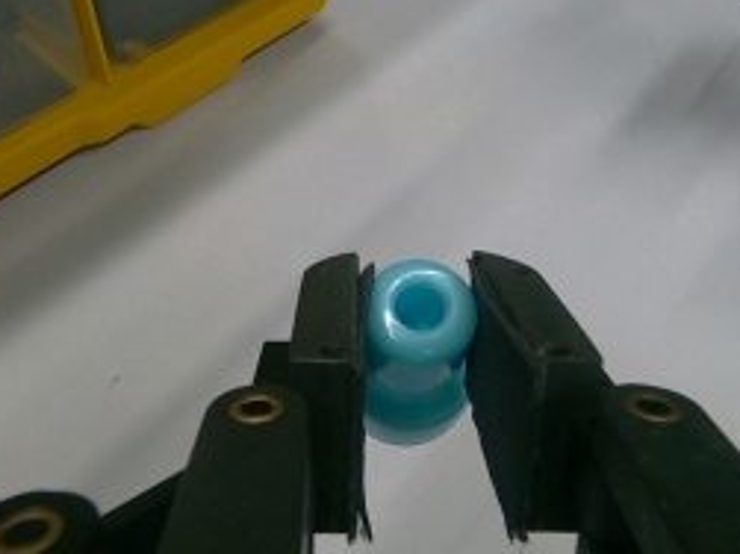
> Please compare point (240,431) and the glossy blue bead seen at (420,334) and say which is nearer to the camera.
point (240,431)
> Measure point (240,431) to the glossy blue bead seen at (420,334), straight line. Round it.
0.03 m
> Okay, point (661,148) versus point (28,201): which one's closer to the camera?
point (28,201)
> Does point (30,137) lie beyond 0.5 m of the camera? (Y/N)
N
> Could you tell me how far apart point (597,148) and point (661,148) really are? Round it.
0.03 m
